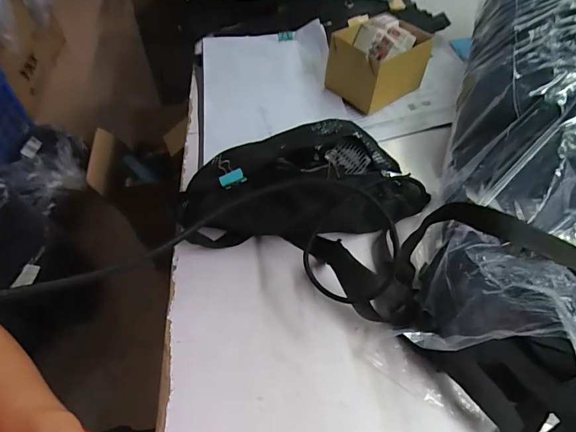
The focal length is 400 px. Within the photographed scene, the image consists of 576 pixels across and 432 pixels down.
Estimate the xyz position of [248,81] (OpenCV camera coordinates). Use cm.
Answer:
(-6.6, -22.2, 67.5)

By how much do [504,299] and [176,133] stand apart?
104.3 centimetres

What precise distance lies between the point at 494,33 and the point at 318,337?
460 mm

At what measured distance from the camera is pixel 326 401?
360mm

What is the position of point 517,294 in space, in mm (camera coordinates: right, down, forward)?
(180, 61, 303)

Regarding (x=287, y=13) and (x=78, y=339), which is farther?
(x=78, y=339)

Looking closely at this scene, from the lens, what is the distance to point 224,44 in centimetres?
68.8

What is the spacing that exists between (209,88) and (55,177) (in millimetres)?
996

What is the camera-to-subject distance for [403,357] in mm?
383

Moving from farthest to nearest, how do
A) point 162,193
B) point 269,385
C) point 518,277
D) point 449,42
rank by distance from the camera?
point 162,193, point 449,42, point 269,385, point 518,277

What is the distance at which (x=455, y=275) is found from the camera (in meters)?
0.36

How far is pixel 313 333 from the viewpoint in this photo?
0.40 meters

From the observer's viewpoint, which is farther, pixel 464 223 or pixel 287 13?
pixel 287 13

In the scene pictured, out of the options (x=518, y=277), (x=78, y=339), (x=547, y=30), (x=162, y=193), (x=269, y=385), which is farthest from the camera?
(x=78, y=339)

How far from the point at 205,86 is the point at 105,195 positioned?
537 millimetres

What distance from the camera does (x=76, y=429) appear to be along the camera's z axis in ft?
0.92

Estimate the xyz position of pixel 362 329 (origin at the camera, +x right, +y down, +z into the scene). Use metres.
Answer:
(0.076, 0.117, 0.400)

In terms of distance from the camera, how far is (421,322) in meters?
0.37

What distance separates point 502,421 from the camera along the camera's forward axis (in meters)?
0.33

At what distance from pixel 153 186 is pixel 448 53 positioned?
27.84 inches

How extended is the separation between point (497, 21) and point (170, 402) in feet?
2.01

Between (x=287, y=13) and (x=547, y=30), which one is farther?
(x=287, y=13)

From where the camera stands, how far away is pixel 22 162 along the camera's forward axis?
144.3cm
